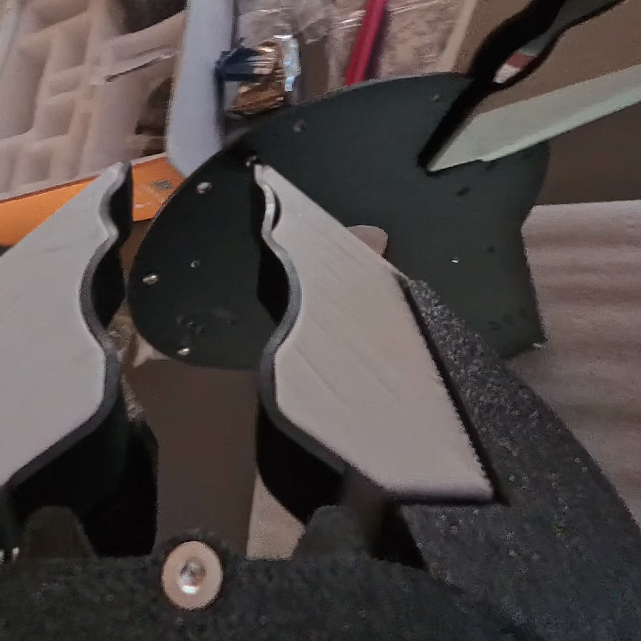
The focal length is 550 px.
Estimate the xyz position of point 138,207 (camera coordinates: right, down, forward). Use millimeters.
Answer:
(-172, -105, 483)

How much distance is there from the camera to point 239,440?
428mm

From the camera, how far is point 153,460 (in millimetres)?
443

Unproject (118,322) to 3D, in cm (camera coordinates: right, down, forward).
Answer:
(-18.9, 0.3, 48.9)

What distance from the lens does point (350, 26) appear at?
496mm

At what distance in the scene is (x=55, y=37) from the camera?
1.778ft

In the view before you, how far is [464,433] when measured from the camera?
79mm

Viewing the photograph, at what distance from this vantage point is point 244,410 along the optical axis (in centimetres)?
43.2

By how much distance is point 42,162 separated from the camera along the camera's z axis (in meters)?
0.498

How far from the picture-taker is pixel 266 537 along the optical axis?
404 millimetres

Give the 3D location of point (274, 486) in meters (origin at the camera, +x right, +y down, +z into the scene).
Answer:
(-0.008, 0.023, 0.085)

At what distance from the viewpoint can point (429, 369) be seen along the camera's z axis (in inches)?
3.36
